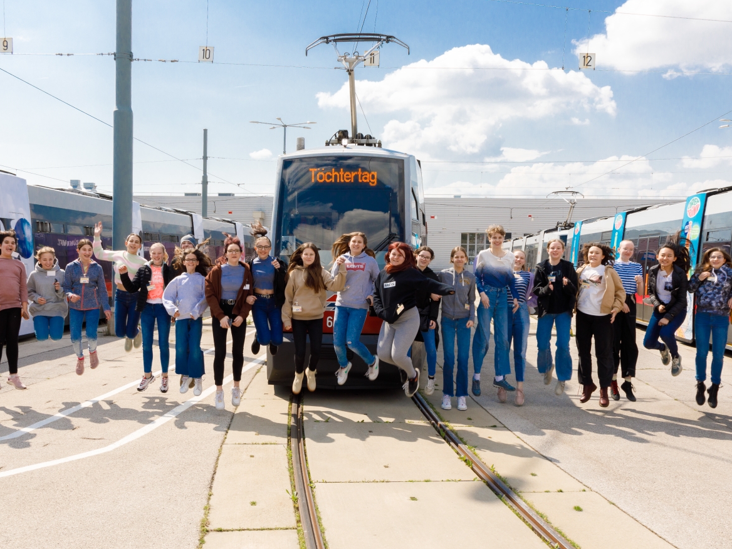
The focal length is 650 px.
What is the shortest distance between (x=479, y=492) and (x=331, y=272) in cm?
305

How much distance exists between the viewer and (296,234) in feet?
27.6

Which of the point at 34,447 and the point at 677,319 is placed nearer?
the point at 34,447

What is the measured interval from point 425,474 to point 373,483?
446mm

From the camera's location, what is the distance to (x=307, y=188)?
27.9 feet

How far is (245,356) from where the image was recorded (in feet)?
34.1

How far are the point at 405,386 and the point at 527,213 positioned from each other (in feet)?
183

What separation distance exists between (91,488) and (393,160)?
5.69 metres

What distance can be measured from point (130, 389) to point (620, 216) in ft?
49.6

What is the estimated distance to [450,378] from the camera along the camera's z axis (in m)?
7.16

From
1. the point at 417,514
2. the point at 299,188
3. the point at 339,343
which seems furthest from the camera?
the point at 299,188

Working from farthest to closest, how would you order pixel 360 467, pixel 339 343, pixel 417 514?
pixel 339 343, pixel 360 467, pixel 417 514

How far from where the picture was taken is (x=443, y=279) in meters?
6.98

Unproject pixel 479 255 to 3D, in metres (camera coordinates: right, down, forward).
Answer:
(1.21, -0.20, 7.00)

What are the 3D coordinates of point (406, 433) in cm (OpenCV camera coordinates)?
(38, 149, 604)

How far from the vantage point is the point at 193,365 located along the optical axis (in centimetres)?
690

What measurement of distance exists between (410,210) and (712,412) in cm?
419

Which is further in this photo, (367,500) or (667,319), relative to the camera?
(667,319)

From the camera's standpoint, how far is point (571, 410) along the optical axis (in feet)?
23.5

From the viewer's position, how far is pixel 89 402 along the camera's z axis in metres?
6.96

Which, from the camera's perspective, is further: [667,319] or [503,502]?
[667,319]

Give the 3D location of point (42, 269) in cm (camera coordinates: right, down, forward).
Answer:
(-392, -6, 763)

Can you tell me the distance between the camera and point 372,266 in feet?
22.7
